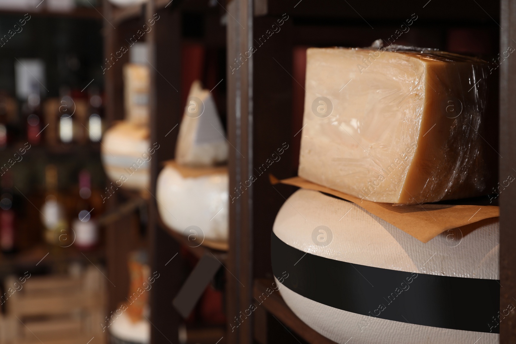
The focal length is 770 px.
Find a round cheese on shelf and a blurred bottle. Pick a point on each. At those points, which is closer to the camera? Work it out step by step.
Round cheese on shelf: pixel (195, 203), depth ≈ 149.4 cm
Blurred bottle: pixel (54, 211), depth ≈ 286.3 cm
Comparison: 149.4 < 286.3
Closer to the camera: round cheese on shelf
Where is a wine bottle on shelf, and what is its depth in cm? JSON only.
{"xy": [84, 216], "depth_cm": 294.3}
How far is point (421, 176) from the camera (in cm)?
107.4
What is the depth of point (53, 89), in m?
3.134
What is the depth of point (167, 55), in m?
1.736
